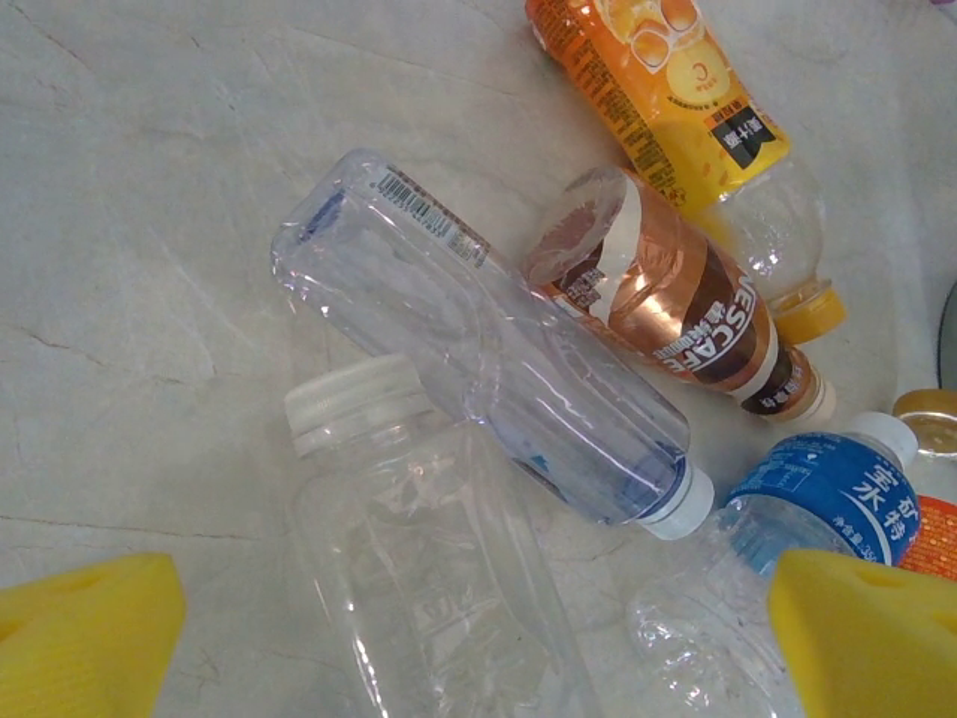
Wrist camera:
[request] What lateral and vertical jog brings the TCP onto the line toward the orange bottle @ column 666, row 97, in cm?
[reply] Move the gripper 8.2cm right and 6.4cm up.
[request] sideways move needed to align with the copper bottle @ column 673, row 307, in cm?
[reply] Close to 7.5cm right.
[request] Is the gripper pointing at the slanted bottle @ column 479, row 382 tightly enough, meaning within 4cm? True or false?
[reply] True.
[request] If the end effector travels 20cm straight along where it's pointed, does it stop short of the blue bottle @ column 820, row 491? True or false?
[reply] False.
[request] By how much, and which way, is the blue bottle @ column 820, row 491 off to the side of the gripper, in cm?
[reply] About 13.5cm right.
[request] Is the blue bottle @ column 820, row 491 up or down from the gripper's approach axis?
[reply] It's down.
